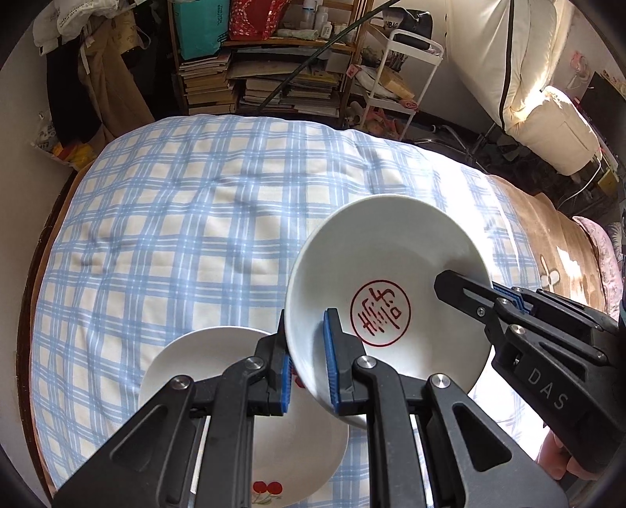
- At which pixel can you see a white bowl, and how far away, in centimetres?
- 391,274, 14 cm
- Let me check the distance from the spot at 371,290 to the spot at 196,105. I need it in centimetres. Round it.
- It's about 105 cm.
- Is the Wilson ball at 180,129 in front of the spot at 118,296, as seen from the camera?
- The camera can't see the Wilson ball from here.
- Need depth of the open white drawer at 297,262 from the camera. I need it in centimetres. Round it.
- This photo doesn't show any open white drawer.
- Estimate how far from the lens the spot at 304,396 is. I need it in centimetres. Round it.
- Roughly 19 cm from the viewpoint.
